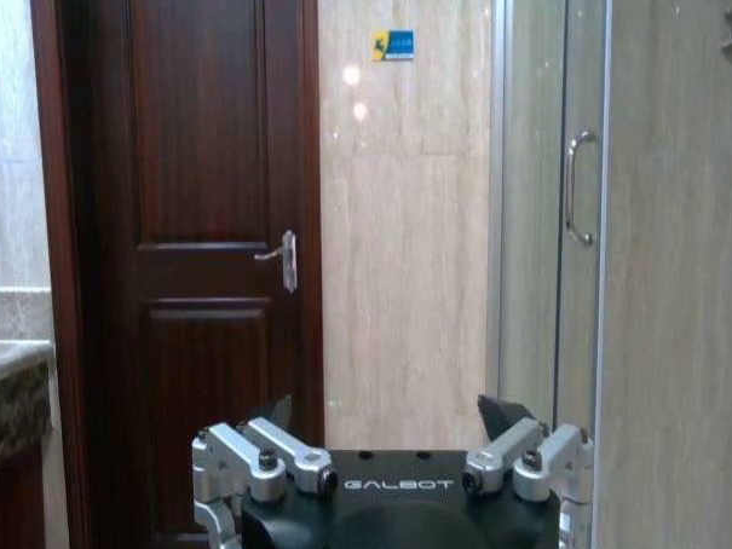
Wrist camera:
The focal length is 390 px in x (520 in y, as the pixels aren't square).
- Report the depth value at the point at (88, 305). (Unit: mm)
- 1254 mm.
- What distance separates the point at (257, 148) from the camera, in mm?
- 1285 mm.
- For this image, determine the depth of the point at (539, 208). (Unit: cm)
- 98 cm.
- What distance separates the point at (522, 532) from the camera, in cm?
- 11 cm.
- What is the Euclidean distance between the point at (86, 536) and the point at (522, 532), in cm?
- 161 cm.
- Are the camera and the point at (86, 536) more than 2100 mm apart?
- No.
